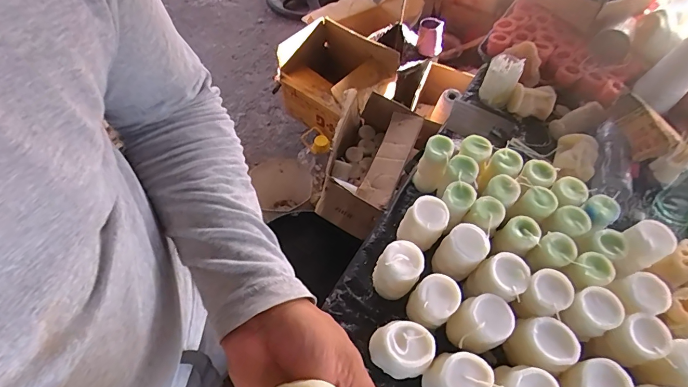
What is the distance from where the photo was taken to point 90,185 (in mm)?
211

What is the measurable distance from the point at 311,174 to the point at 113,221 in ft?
3.446

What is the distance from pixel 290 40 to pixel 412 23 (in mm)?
544

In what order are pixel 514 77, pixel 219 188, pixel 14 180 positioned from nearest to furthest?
pixel 14 180 < pixel 219 188 < pixel 514 77

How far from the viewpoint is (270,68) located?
5.829 ft

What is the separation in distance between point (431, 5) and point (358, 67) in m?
0.503

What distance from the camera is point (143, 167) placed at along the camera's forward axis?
0.335m

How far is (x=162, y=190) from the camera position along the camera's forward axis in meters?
0.324

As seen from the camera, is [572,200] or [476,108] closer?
[572,200]

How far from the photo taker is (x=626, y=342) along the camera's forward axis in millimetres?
526

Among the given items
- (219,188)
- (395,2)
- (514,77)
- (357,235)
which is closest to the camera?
(219,188)

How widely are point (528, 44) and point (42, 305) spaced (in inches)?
37.90

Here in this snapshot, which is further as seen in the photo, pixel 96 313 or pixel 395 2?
pixel 395 2

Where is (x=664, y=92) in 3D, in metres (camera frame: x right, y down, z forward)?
(0.653, -0.206, 0.799)

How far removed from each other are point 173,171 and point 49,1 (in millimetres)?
171

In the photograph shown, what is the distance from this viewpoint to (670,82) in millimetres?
777

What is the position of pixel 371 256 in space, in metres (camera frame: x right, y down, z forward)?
(0.046, 0.107, 0.666)

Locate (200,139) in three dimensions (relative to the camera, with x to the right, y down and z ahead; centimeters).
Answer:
(-12.6, -4.7, 34.4)

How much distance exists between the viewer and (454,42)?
173.5cm

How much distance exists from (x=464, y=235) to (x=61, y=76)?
1.683ft

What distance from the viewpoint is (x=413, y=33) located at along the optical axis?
1472mm

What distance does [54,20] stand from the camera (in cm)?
17.7

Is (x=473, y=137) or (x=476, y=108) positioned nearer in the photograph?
(x=473, y=137)
